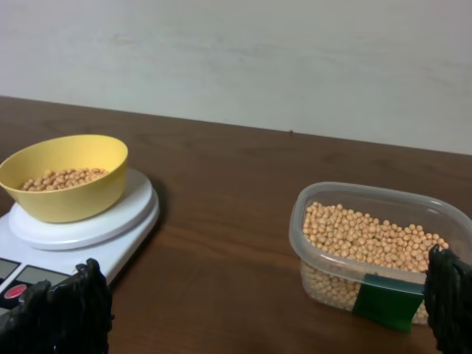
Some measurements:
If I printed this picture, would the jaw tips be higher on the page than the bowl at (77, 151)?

No.

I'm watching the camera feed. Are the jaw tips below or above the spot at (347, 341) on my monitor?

Above.

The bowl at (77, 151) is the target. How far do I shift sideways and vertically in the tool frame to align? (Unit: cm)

21.0 centimetres left / 5.5 centimetres down.

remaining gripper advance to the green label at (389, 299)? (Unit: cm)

11.3 centimetres.

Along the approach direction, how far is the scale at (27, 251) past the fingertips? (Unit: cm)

16.6 centimetres.

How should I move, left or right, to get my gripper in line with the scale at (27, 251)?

Left.

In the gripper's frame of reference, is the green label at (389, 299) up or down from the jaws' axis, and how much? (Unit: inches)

4.7 inches down.

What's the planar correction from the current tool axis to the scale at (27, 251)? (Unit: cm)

21.8 centimetres left / 11.6 centimetres down.

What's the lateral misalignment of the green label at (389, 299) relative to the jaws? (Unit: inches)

4.0 inches right.

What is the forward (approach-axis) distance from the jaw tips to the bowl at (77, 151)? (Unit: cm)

27.0 centimetres.

